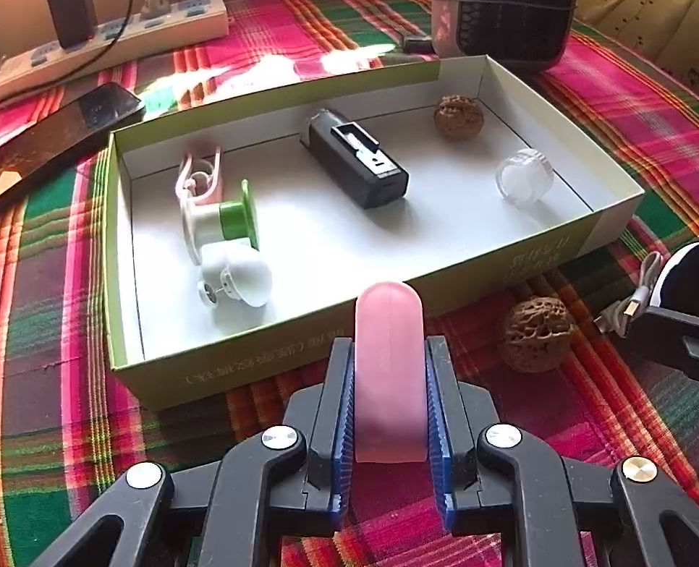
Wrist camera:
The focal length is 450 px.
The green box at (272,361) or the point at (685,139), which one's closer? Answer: the green box at (272,361)
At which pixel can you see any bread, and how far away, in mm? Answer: no bread in view
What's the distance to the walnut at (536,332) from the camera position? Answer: 151mm
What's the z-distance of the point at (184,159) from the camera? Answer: 217mm
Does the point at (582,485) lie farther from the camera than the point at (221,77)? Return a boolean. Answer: false
